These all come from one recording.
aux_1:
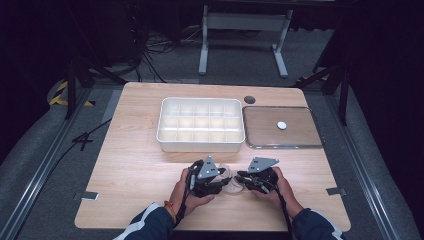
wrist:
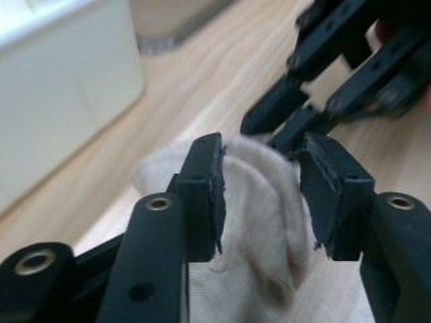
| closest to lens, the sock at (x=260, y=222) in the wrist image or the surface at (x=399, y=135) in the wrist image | The sock at (x=260, y=222) in the wrist image. |
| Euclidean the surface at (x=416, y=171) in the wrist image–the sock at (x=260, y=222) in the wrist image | 11.8 cm. |
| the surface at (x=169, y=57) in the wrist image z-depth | 24.1 cm. |
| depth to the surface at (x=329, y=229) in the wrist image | 7.3 cm. |
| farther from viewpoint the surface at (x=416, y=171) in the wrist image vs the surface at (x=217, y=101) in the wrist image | The surface at (x=217, y=101) in the wrist image. |
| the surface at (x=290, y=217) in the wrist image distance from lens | 11.5 cm. |
